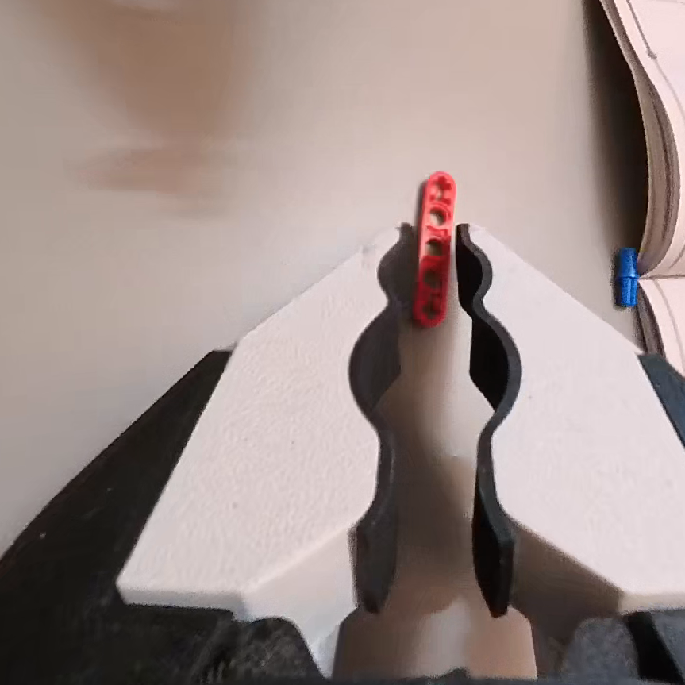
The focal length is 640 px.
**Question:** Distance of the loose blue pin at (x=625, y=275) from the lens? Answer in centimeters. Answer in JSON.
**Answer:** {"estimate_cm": 16.1}

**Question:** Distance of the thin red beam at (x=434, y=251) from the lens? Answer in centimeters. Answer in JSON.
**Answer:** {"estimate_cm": 15.2}

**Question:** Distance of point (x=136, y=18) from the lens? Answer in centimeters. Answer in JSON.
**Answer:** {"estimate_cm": 14.7}

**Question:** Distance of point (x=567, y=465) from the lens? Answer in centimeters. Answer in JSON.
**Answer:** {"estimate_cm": 7.5}

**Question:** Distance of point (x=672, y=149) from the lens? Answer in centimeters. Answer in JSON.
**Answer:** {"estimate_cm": 14.6}

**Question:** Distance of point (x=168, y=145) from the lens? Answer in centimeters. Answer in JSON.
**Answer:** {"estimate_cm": 14.5}

